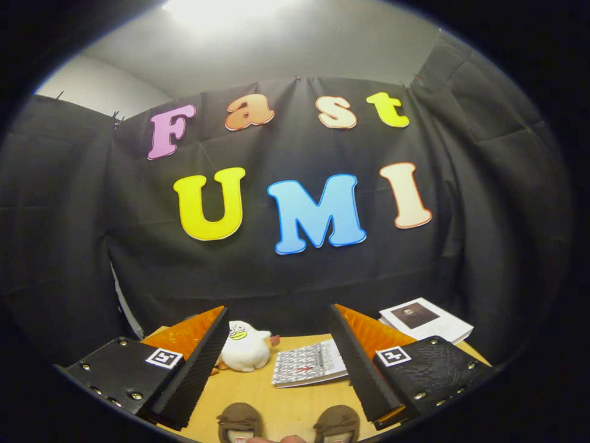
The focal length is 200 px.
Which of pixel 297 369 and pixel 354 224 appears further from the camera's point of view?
pixel 354 224

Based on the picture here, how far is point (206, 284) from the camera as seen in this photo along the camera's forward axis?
746 millimetres

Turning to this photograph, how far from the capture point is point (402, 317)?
17.33 inches

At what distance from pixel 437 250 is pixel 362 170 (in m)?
0.51

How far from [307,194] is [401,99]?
825 mm

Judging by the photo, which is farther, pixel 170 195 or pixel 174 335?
pixel 170 195

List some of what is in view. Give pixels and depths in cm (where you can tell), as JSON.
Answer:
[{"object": "plush duck", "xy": [244, 346], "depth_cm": 43.1}, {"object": "table", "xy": [280, 403]}]

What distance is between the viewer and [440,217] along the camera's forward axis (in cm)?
71.5

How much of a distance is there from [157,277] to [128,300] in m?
0.35

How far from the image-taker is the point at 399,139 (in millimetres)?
767

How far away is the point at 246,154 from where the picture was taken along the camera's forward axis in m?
0.80

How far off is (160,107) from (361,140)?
1218mm

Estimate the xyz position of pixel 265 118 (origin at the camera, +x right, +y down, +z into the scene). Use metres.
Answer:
(-0.126, -0.552, 0.819)

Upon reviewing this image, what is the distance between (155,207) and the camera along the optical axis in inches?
31.01

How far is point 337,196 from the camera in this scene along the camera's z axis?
29.94 inches

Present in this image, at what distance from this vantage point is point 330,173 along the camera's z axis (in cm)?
77.7

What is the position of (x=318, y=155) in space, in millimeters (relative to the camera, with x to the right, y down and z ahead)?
(100, -311, 784)

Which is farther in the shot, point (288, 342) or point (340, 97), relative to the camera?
point (340, 97)
